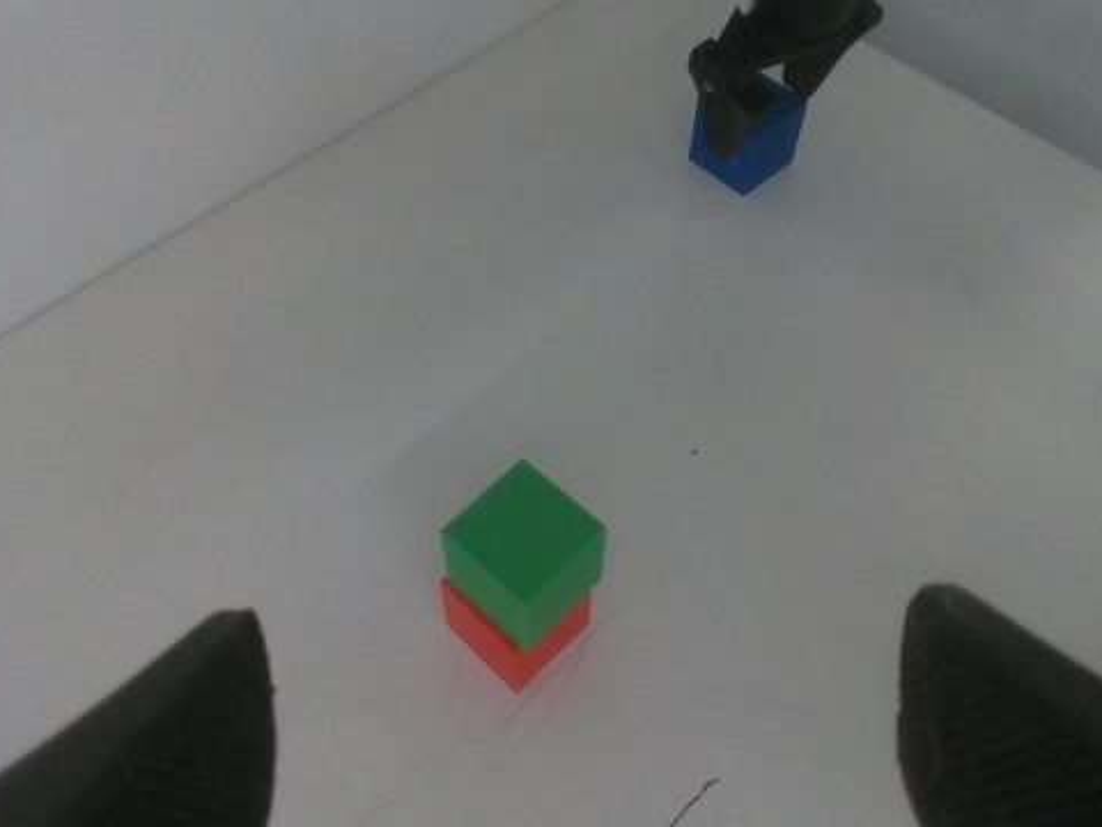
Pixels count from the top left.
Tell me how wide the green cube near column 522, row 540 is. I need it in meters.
0.063

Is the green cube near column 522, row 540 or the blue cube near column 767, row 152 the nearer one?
green cube

